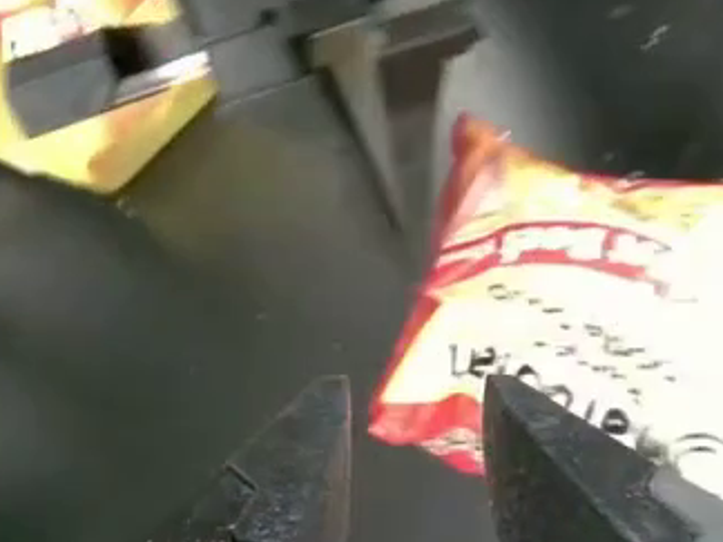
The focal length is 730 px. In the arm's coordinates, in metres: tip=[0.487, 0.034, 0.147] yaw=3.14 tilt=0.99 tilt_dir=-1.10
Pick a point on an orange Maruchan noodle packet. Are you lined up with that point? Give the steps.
Orange Maruchan noodle packet: pixel (708, 308)
Going straight down, the gripper lands at: (664, 536)
Offset right in the picture ~ 0.029 m
Offset up in the picture ~ 0.049 m
Picture right, in the arm's axes = (cos(yaw), sin(yaw)) = (cos(3.14), sin(3.14)) = (-1.000, 0.002)
Picture up, in the arm's axes = (-sin(yaw), cos(yaw)) = (-0.002, -1.000)
Move = offset right * picture right + offset up * picture up = 0.029 * (-1.000, 0.002) + 0.049 * (-0.002, -1.000) = (-0.029, -0.049) m
Goal = tip + move = (0.487, 0.034) + (-0.029, -0.049) = (0.458, -0.015) m
Distance to move = sqrt((-0.029)**2 + (-0.049)**2) = 0.057 m
Lined up (within 0.02 m)? 0.057 >= 0.02, so no
